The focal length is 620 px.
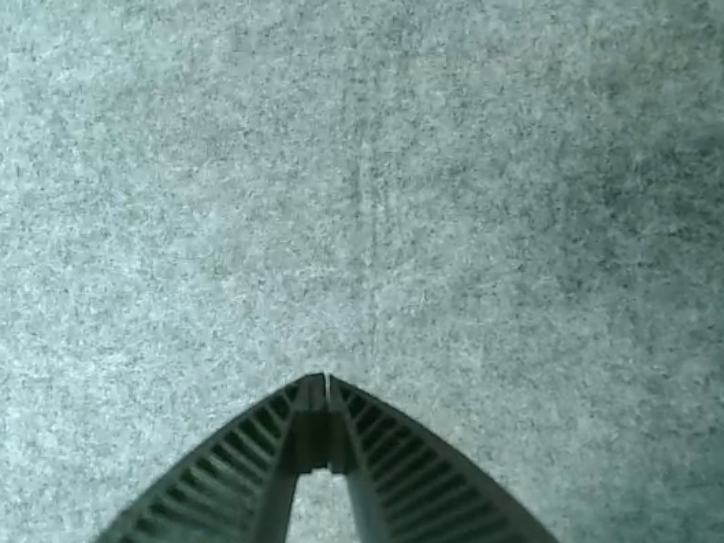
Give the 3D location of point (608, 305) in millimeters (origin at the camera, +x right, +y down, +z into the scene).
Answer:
(94, 13, 236)

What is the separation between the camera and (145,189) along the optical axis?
0.288 meters

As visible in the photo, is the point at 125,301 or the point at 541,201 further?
the point at 125,301

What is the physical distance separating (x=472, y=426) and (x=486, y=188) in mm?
95

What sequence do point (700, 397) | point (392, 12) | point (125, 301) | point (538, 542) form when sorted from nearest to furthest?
point (538, 542), point (700, 397), point (392, 12), point (125, 301)

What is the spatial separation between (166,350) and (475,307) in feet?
0.462

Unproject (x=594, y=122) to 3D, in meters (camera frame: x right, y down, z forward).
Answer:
(0.090, -0.057, 0.240)

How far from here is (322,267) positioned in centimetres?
26.5

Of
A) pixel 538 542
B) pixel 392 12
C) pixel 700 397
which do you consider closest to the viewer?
pixel 538 542

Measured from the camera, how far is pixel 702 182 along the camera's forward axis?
9.05 inches

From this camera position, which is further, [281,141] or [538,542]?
[281,141]

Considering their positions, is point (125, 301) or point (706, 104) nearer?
point (706, 104)

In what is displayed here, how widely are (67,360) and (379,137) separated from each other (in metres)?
0.181

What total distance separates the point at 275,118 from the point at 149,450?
0.527ft

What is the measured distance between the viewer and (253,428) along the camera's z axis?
11.0 centimetres

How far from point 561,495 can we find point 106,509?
20.3 centimetres

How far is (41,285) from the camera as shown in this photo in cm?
30.0

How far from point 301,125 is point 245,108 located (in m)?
0.028

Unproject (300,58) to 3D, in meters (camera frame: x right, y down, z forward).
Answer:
(-0.027, -0.092, 0.270)

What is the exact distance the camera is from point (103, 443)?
288mm

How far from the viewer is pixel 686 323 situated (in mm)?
229

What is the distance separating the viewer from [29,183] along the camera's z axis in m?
0.305

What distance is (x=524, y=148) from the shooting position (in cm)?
24.7
